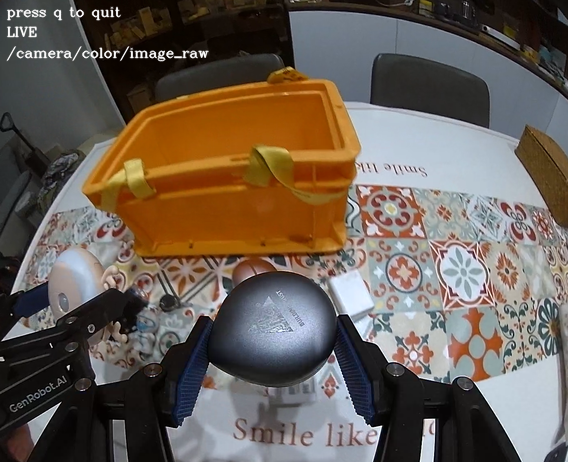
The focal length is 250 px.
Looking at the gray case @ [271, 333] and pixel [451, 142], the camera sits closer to the gray case @ [271, 333].
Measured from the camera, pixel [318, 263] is 29.8 centimeters away.
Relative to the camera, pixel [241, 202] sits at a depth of 24.2 centimeters.
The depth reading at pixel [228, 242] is 30.8 centimeters.
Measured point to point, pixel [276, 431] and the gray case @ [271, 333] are 17.9 centimeters apart.
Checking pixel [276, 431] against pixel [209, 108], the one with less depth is pixel [276, 431].
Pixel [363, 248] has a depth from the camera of 30.6 centimeters.
